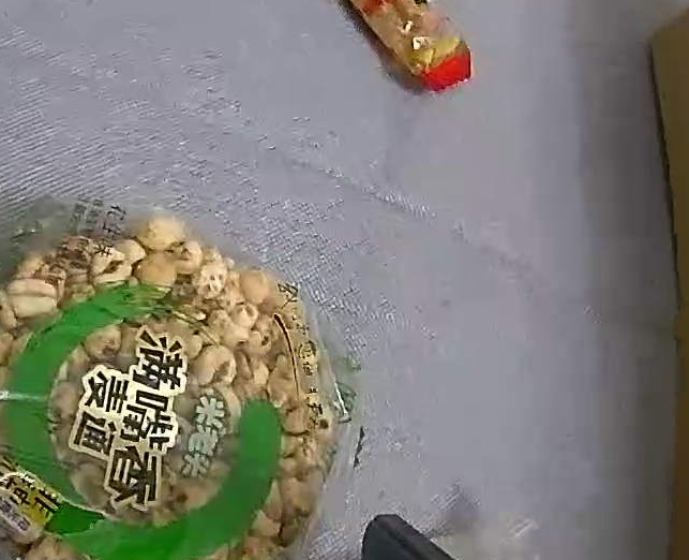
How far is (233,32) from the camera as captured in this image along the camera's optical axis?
220 millimetres

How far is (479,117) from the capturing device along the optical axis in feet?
0.853

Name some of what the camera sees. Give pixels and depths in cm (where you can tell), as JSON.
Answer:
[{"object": "small red-and-gold bar", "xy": [389, 1], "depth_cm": 24.1}, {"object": "grey-blue sofa cushion", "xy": [191, 103], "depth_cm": 20.5}, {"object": "clear green-printed wrapper", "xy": [153, 420]}]

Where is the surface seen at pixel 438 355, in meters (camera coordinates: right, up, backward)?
(0.026, -0.020, -0.219)

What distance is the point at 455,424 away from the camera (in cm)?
21.6

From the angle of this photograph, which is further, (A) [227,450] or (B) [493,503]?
(B) [493,503]

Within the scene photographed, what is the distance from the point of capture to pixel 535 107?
0.278 metres

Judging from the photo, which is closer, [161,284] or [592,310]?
[161,284]

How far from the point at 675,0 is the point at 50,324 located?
1.174ft

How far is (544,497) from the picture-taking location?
22.5 centimetres

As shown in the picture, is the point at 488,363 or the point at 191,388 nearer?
the point at 191,388

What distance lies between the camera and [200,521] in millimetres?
130

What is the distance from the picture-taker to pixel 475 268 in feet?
0.776

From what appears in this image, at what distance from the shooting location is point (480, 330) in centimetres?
23.0

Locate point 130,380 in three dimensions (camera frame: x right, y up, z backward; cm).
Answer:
(-3.6, -1.7, -13.1)

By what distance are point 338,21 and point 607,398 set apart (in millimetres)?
147

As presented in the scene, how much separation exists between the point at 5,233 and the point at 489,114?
164 millimetres

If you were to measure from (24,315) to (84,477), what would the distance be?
31 mm
